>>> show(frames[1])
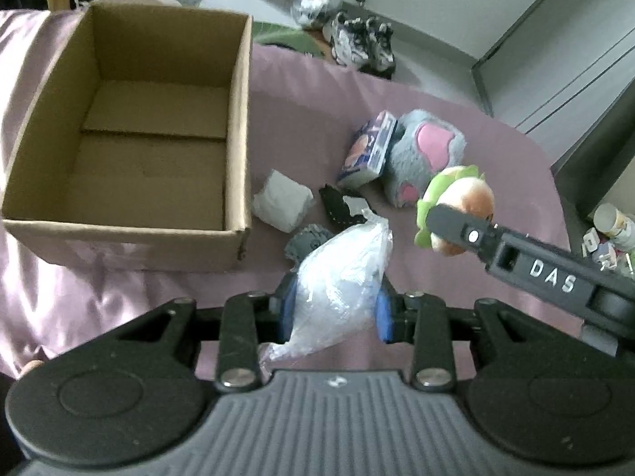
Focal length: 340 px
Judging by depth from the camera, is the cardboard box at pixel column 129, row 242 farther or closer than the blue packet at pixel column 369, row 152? closer
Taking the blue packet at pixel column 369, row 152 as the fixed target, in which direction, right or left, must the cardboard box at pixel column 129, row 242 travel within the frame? right
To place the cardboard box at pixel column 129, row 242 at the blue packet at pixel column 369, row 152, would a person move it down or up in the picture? up
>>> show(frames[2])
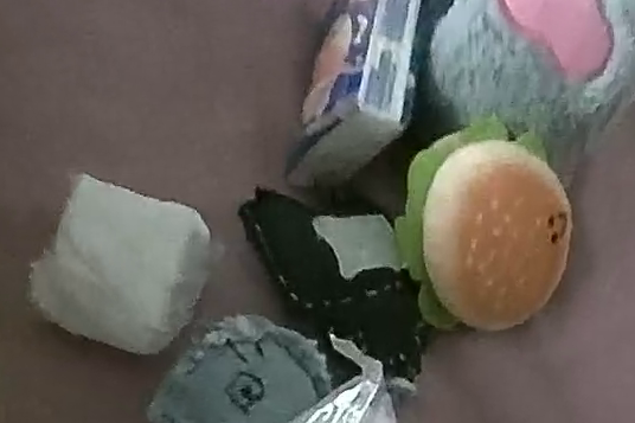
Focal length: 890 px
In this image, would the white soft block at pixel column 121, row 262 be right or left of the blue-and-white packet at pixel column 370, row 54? left
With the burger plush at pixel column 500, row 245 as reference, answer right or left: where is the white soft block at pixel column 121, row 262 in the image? left
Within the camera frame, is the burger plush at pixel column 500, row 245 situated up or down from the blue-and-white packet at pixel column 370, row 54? down
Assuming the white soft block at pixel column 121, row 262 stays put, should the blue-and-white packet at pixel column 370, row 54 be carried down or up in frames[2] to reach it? down
